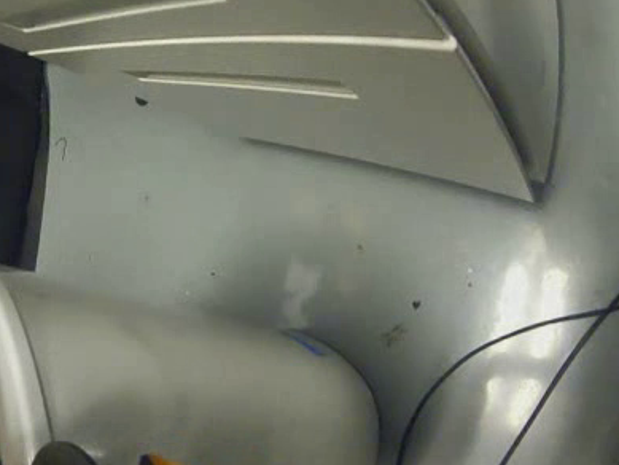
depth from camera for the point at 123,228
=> Approximately 79.1 cm.
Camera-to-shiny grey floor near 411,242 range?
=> Approximately 56.9 cm.
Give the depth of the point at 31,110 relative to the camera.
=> Approximately 97.6 cm.
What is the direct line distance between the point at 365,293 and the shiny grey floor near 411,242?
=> Approximately 8.3 cm.
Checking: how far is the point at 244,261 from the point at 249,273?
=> Approximately 1.8 cm.
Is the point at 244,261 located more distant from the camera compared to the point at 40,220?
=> No.
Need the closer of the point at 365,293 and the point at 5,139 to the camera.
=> The point at 365,293.
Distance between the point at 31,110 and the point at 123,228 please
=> Approximately 45.4 cm.
